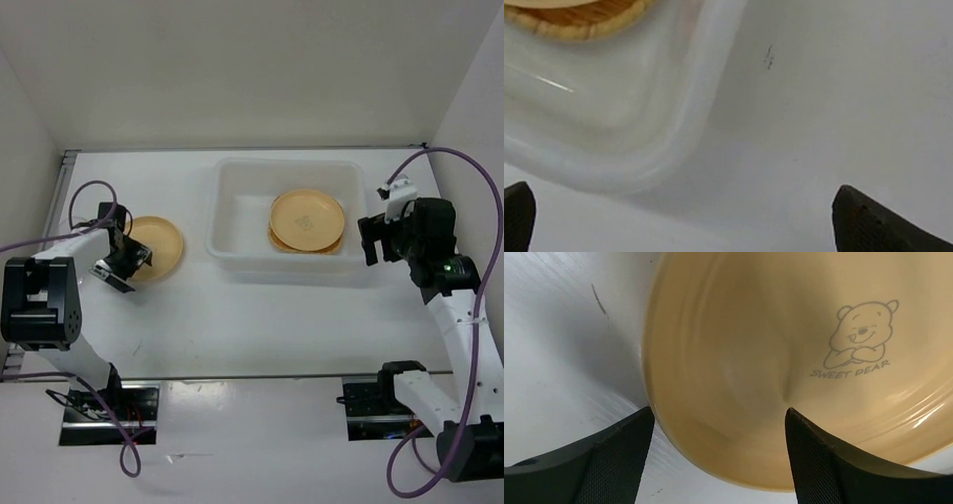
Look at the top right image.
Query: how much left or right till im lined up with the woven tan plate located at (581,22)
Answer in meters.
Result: left by 0.070m
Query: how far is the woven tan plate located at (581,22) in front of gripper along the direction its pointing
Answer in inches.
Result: ~7.1in
